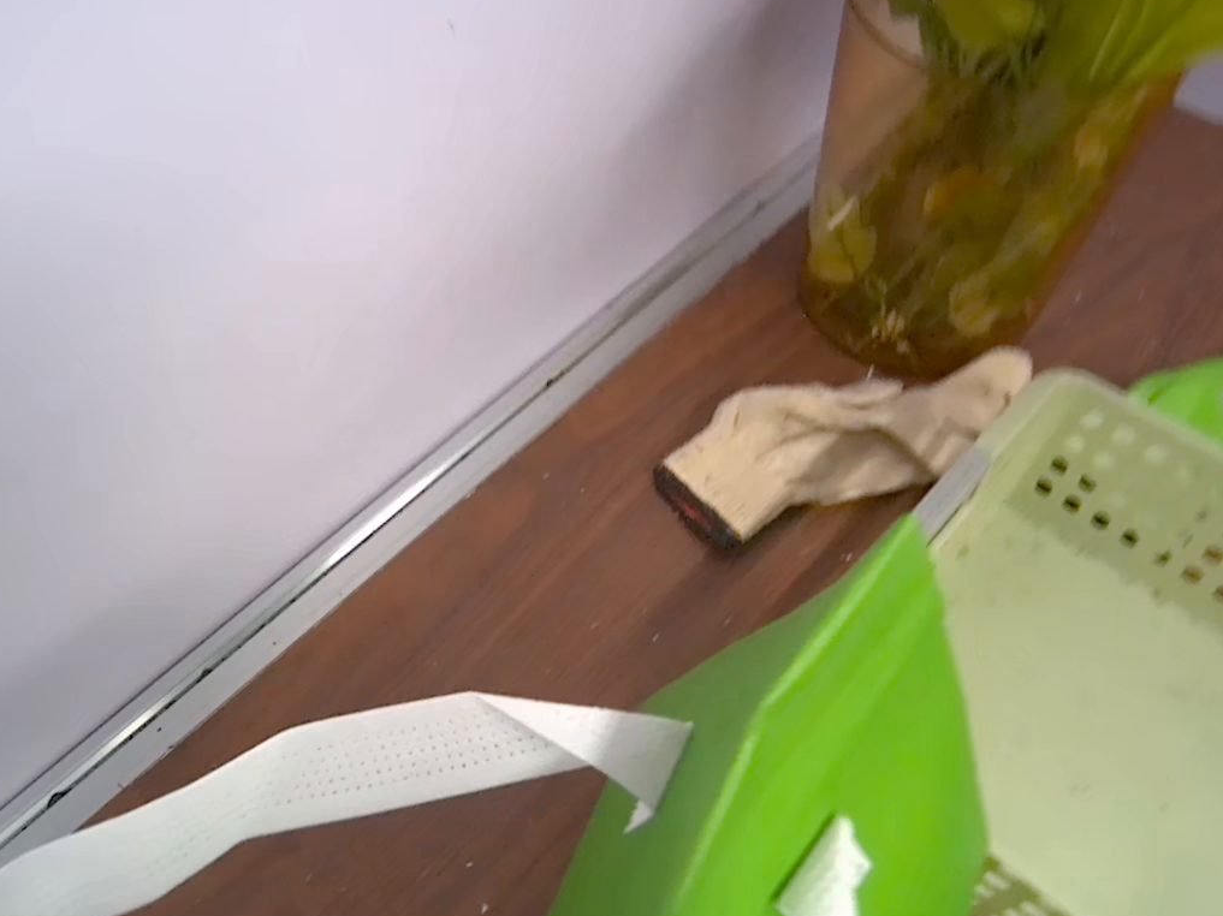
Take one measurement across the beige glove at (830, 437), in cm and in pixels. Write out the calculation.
Real size ≈ 22.0 cm
Edge pixels: (662, 494), (1031, 370)
Size in pixels = √((1031 - 662)² + (494 - 370)²) = 389 px
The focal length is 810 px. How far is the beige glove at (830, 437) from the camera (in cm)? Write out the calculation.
Distance = focal length × real size / size in pixels = 810 × 22.0 / 389 = 45.8 cm
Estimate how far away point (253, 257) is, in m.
0.337
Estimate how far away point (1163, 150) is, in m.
0.564
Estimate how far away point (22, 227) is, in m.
0.272
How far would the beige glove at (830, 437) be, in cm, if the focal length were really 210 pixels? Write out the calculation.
Distance = focal length × real size / size in pixels = 210 × 22.0 / 389 = 11.9 cm
